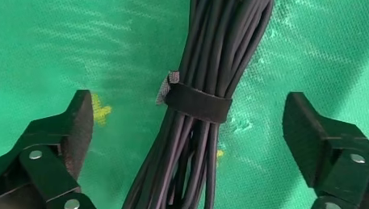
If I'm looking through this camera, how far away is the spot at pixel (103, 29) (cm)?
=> It's roughly 16.6 cm from the lens.
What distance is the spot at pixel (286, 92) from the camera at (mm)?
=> Its depth is about 184 mm.
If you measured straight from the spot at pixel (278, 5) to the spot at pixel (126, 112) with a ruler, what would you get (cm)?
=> That's roughly 9.2 cm.
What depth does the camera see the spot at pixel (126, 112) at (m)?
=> Roughly 0.179 m.
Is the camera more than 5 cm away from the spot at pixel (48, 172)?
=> Yep.
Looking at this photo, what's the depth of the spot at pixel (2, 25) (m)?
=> The depth is 0.161 m.
